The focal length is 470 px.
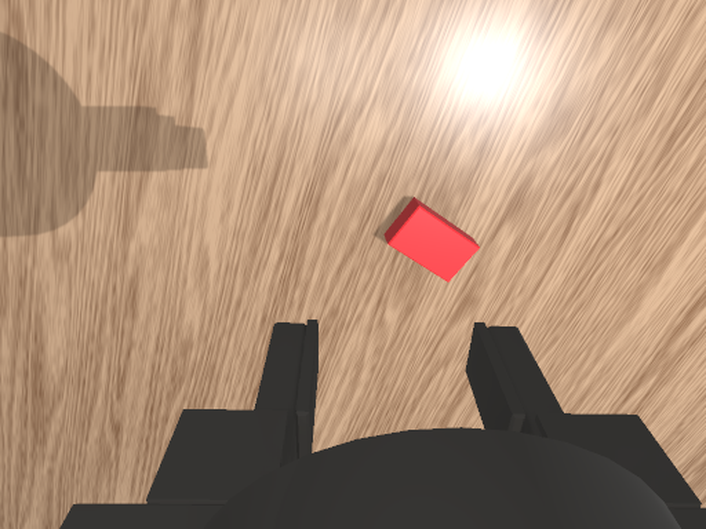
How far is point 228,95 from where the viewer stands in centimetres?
21.1

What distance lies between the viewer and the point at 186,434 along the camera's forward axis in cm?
7.2

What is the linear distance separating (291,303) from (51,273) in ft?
0.414

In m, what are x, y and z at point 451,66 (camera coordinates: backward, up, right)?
(-0.215, 0.091, 0.045)

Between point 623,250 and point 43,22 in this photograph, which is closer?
point 43,22

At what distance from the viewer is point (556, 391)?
328 mm

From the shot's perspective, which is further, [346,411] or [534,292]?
[346,411]

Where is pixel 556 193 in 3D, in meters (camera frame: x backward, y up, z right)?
(-0.252, 0.038, 0.110)

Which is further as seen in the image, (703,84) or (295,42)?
(703,84)

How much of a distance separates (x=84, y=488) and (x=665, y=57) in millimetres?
435

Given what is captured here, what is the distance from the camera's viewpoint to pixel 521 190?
0.249m

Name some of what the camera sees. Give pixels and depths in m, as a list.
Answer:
- block (430,240): 0.243 m

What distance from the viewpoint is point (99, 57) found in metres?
0.198

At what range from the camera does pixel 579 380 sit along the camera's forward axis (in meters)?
0.325

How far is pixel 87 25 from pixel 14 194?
0.089 meters

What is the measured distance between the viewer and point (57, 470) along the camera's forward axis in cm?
31.5

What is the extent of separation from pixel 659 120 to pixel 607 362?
0.164m

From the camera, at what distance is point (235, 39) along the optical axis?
20.0 centimetres
